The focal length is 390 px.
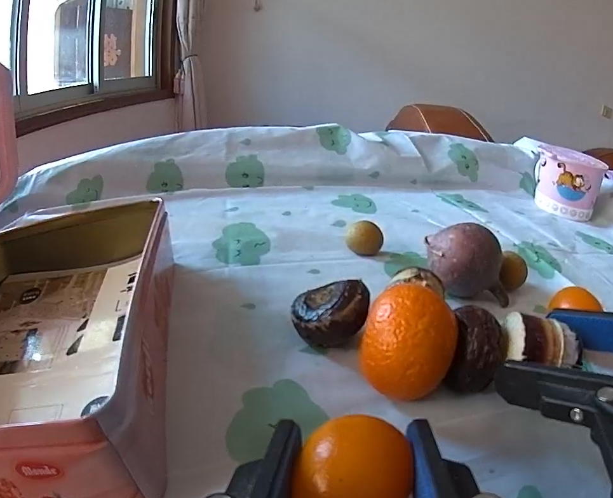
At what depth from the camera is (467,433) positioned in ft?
0.425

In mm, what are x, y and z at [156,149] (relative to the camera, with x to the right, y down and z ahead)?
(-179, -125, 434)

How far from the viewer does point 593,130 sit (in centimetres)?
219.9

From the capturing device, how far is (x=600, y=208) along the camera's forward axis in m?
0.435

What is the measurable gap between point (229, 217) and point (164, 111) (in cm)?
212.7

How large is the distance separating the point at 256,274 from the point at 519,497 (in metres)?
0.195

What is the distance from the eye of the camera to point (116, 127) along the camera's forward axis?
1.689 m

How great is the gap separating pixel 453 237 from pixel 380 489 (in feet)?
0.539

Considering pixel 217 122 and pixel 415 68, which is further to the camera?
pixel 217 122

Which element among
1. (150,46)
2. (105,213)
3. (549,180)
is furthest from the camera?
(150,46)

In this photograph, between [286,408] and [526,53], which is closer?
[286,408]

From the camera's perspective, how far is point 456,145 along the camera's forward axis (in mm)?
507

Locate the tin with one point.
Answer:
(14, 458)

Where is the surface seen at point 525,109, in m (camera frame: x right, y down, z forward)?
(1.435, -1.043, 2.262)

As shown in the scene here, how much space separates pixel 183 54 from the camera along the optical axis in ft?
6.840

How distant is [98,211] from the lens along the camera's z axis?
0.247 metres

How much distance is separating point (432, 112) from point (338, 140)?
1180 millimetres

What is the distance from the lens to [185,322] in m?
0.202
